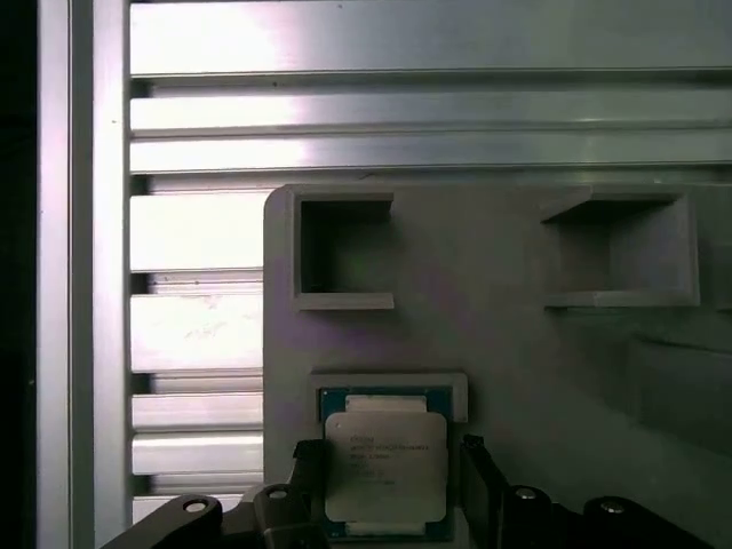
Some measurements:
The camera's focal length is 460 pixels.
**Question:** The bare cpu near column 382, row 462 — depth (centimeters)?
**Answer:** 15.6 centimeters.

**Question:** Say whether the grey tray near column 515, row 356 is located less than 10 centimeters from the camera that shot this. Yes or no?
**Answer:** No.

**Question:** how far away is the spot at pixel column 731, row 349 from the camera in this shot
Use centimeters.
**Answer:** 17.7 centimeters.

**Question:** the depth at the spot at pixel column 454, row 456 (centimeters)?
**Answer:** 16.0 centimeters.

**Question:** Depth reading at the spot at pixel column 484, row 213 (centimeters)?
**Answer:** 17.7 centimeters.

